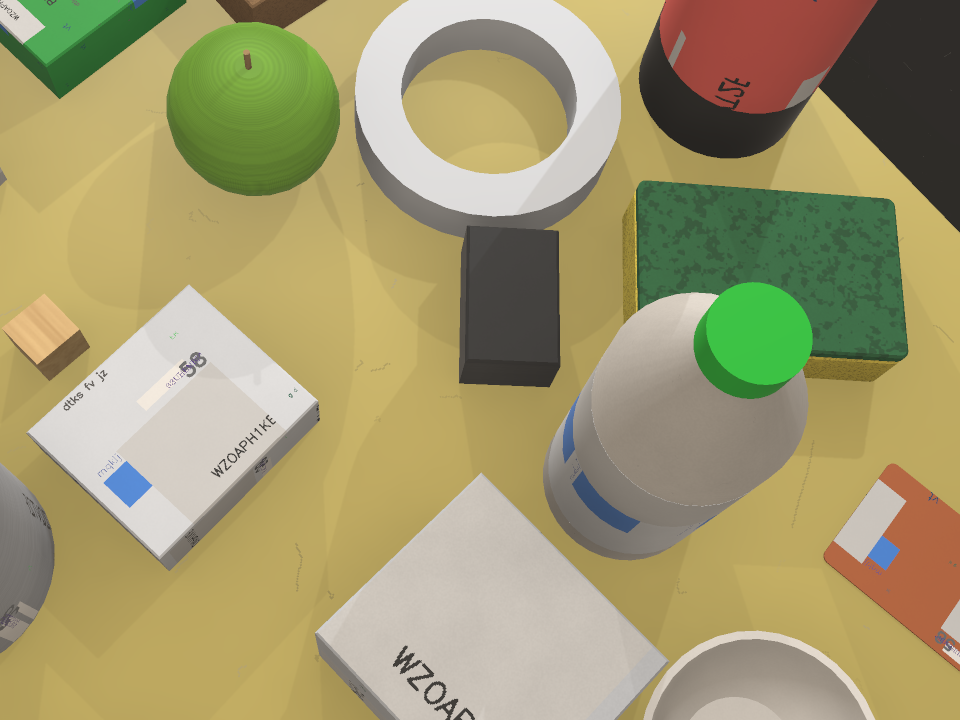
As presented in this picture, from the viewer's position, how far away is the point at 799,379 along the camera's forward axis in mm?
374

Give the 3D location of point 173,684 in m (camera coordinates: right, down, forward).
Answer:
(-0.114, 0.121, 0.452)

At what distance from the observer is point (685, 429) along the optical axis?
0.36 m

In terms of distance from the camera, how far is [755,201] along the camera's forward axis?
50.6 cm

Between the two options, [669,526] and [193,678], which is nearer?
[669,526]

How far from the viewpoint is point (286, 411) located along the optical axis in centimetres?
46.2

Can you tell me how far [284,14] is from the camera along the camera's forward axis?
21.18 inches

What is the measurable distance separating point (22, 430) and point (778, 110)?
1.102ft

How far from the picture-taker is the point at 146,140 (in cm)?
52.3

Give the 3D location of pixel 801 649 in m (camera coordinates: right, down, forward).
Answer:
(0.119, 0.107, 0.448)

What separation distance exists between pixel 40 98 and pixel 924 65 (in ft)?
2.39

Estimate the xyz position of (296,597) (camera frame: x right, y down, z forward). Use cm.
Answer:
(-7.1, 9.1, 46.7)

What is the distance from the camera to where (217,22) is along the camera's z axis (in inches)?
21.47

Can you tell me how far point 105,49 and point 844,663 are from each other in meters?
0.40

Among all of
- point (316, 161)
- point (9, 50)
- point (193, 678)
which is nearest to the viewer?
point (193, 678)

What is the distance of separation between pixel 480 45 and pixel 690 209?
12.9 centimetres

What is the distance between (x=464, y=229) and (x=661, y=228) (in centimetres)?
8.3

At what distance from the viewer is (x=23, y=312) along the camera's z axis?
1.545 feet

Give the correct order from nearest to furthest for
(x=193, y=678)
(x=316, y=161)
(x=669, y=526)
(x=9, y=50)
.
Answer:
(x=669, y=526), (x=193, y=678), (x=316, y=161), (x=9, y=50)

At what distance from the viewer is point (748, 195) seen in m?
0.51

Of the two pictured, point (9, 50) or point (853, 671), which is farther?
point (9, 50)

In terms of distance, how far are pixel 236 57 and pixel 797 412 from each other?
0.25 meters

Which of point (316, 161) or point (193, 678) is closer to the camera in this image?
point (193, 678)
